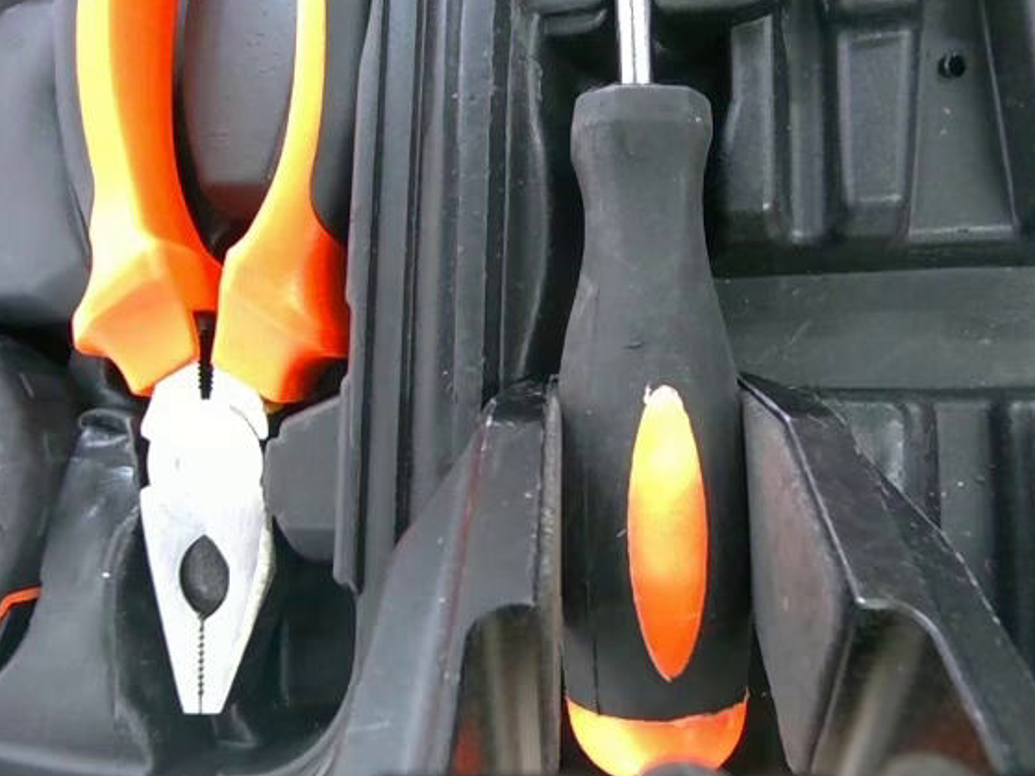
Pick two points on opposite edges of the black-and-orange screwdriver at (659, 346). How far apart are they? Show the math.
Physical size ≈ 1.8 cm
Endpoints: (564, 348), (727, 345)
Size in pixels = √((727 - 564)² + (348 - 345)²) = 163 px
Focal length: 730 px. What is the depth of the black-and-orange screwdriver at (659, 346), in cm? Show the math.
Distance = focal length × physical size / size in pixels = 730 × 1.8 / 163 = 8.1 cm
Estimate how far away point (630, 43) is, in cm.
9.4
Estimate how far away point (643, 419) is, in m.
0.077
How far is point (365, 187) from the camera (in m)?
0.096
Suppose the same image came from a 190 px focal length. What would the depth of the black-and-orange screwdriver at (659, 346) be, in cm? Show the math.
Distance = focal length × physical size / size in pixels = 190 × 1.8 / 163 = 2.1 cm
